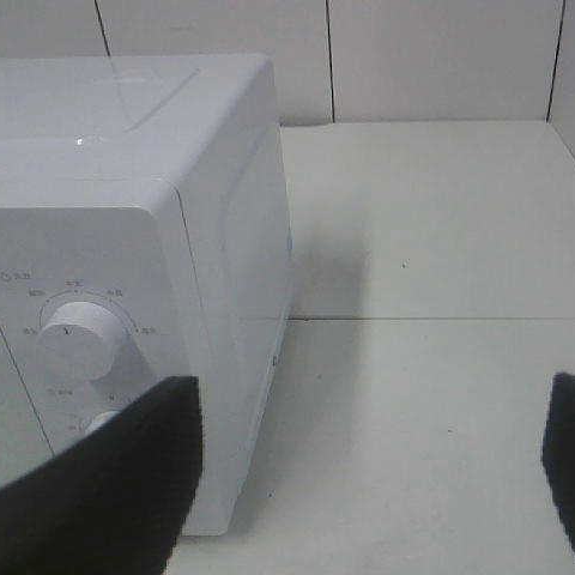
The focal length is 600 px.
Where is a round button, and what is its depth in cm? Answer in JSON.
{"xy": [82, 338], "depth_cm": 28.8}
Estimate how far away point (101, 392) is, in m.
0.327
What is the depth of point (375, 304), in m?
0.630
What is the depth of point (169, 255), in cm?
29.0
